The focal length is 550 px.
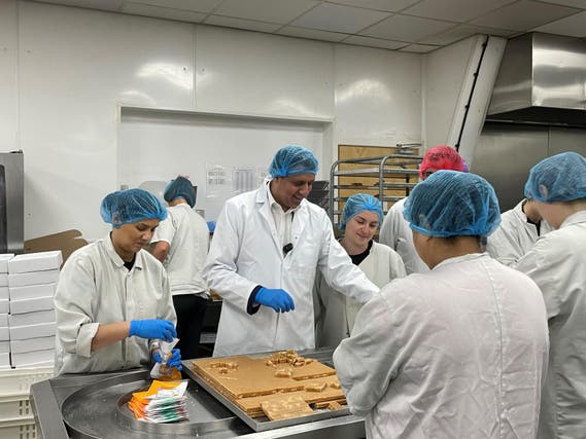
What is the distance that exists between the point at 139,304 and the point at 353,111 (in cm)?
326

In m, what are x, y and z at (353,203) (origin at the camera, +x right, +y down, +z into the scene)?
(0.28, -0.07, 2.49)

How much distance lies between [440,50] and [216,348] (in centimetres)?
362

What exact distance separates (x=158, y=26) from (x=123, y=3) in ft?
1.22

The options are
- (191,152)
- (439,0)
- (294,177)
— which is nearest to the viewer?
(294,177)

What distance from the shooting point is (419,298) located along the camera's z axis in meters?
1.06

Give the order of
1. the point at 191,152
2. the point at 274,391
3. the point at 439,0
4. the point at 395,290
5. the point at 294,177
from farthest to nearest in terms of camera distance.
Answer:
the point at 191,152, the point at 439,0, the point at 294,177, the point at 274,391, the point at 395,290

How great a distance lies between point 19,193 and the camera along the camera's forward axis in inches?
126

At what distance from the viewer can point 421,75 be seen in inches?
195

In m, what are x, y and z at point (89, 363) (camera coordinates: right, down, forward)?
(-0.65, 0.46, 1.74)

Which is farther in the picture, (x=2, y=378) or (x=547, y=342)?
(x=2, y=378)

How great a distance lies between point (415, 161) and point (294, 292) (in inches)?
98.0

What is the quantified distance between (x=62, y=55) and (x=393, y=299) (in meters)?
3.40

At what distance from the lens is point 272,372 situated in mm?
1655

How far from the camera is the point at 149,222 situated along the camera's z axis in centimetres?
188

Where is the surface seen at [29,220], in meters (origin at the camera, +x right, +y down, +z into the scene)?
(-1.75, 0.01, 3.64)

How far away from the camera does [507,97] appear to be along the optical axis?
4.41m

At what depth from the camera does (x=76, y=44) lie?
373cm

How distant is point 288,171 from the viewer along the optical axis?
215 cm

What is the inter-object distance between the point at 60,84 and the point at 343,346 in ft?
10.7

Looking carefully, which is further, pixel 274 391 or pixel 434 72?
pixel 434 72

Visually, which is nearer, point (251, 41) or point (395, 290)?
point (395, 290)

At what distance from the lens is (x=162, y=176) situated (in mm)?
4156
